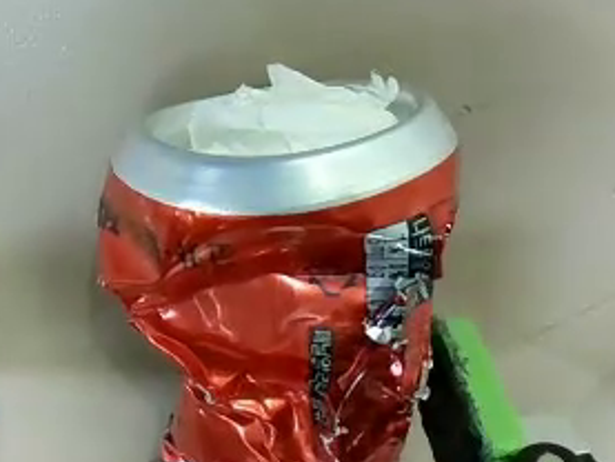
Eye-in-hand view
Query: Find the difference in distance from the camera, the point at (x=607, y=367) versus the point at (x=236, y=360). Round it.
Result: 8 cm farther.
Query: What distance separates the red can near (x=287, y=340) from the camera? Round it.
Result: The camera is 11 cm from the red can near (x=287, y=340).
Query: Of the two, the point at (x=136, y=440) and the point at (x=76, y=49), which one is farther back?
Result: the point at (x=136, y=440)
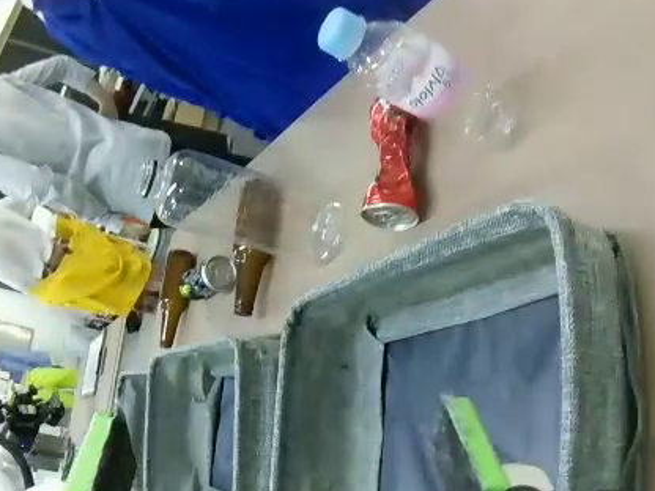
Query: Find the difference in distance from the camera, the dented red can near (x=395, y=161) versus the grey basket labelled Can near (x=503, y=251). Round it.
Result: 16 cm farther.
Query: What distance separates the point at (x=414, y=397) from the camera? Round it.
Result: The camera is 45 cm from the point at (x=414, y=397).
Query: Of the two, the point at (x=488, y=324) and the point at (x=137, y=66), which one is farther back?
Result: the point at (x=137, y=66)
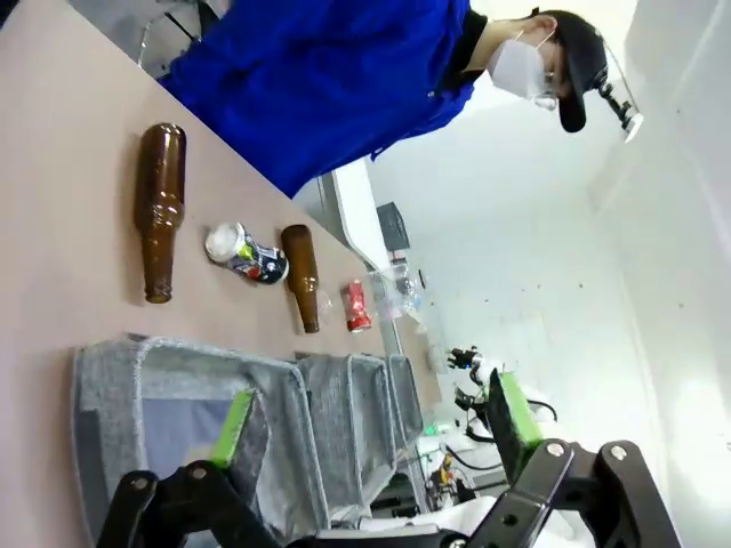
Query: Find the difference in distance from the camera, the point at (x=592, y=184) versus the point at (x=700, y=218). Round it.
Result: 133 cm farther.
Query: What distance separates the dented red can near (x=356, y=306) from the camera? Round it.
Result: The camera is 101 cm from the dented red can near (x=356, y=306).
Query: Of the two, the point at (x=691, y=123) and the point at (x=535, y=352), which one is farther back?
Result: the point at (x=535, y=352)
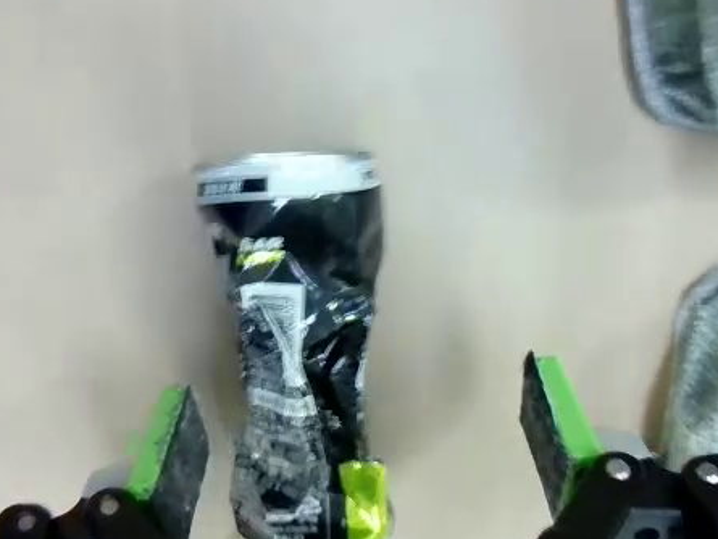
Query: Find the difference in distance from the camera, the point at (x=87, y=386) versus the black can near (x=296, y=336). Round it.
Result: 5 cm farther.
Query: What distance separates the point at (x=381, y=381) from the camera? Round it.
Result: The camera is 22 cm from the point at (x=381, y=381).
